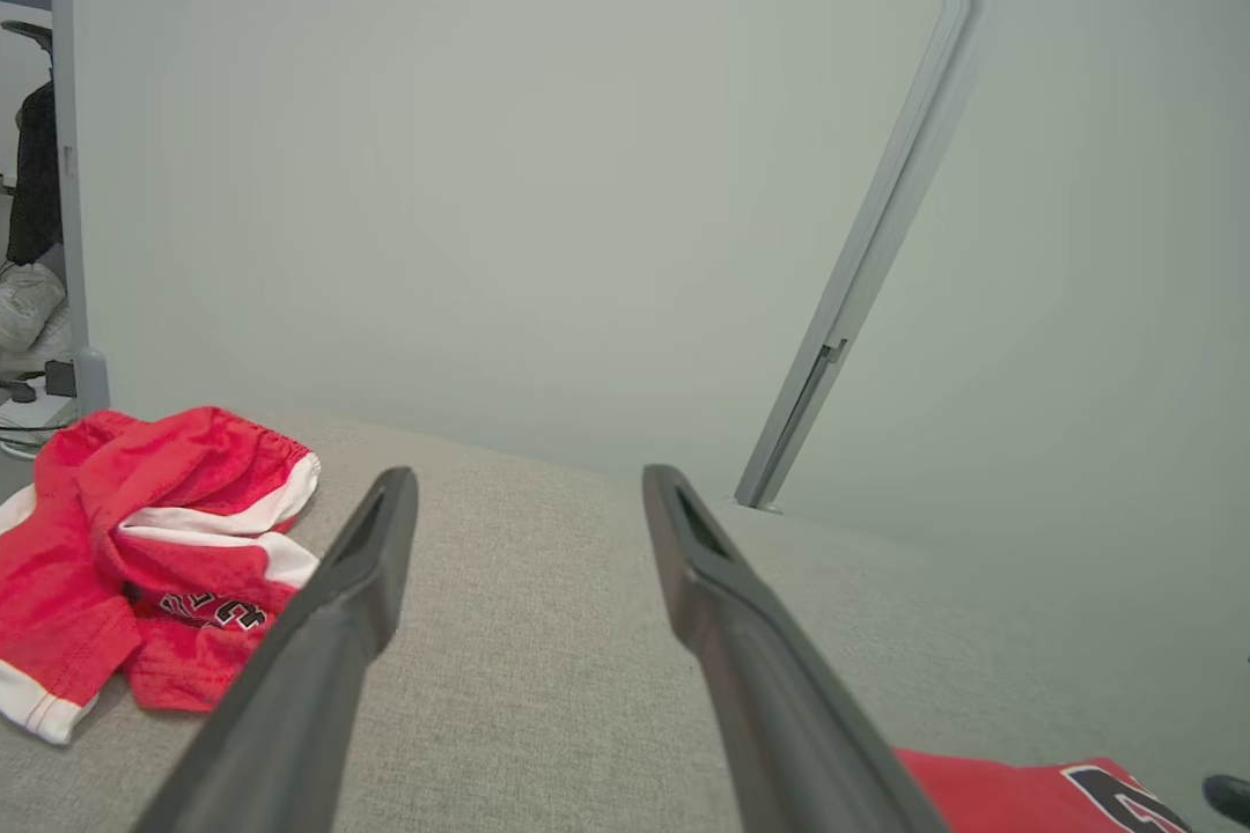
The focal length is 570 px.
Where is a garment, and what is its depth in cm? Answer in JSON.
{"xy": [130, 570], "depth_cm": 24.9}
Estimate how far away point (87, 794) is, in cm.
19.7
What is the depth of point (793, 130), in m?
0.665
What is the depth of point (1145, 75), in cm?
62.4
